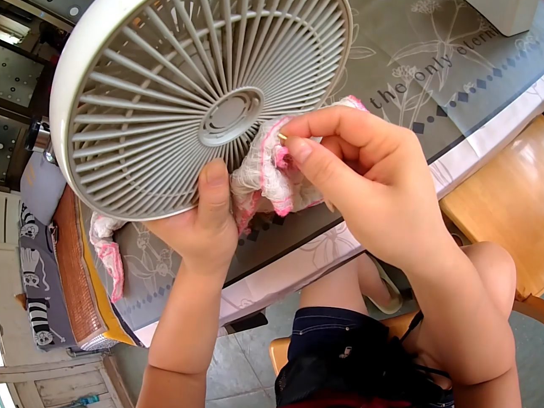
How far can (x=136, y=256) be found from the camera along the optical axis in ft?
1.25

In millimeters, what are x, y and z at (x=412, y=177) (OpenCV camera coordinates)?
(73, -14, 120)

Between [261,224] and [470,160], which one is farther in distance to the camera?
[261,224]

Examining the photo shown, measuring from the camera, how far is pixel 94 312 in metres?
1.11

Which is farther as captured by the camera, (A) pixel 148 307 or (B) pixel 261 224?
(A) pixel 148 307

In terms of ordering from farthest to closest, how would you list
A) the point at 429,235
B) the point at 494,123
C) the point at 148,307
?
the point at 148,307 > the point at 494,123 > the point at 429,235

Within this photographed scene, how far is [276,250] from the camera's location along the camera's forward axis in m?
0.28

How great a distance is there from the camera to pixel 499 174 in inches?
16.56

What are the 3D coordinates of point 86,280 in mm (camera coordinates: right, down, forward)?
(-1070, 442, 1166)

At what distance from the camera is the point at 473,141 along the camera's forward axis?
0.643 ft

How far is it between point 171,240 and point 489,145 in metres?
0.31

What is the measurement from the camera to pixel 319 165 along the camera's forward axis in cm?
14.0

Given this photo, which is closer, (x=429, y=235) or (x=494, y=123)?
(x=429, y=235)

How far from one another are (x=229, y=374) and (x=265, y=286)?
1195 millimetres

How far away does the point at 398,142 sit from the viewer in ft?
0.41

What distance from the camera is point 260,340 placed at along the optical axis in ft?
3.56

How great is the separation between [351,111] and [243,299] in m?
0.23

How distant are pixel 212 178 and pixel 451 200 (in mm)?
546

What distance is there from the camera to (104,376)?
1.59 meters

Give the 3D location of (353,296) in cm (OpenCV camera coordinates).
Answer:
(17.7, 20.0, 51.5)

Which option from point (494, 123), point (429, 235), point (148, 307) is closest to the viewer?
point (429, 235)

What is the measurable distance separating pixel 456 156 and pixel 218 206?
0.728 ft

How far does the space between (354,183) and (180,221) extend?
0.12 m
